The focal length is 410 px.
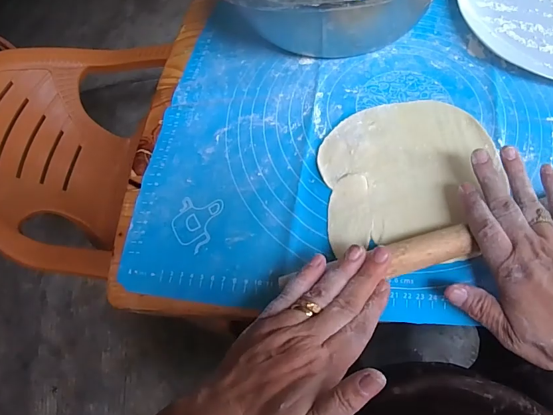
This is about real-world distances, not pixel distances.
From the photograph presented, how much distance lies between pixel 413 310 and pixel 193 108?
0.293 metres

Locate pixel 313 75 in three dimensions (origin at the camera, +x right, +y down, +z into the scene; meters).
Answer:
(0.034, -0.136, 0.405)

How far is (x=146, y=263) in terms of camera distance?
0.354 m

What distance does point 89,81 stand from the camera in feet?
4.940

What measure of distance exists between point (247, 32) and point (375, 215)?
0.280 m

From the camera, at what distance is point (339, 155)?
1.162 feet

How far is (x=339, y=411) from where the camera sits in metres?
0.210

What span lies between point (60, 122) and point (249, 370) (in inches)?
34.36

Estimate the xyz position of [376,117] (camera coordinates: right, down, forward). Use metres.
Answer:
(0.090, -0.084, 0.364)

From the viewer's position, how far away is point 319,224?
33.4 cm

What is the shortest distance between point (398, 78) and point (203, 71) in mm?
213

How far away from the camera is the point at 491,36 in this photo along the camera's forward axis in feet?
1.216

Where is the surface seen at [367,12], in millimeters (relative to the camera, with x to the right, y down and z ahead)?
(73, -174, 326)

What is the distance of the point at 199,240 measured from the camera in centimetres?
35.2

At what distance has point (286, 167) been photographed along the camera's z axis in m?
0.364

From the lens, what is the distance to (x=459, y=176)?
32.7cm
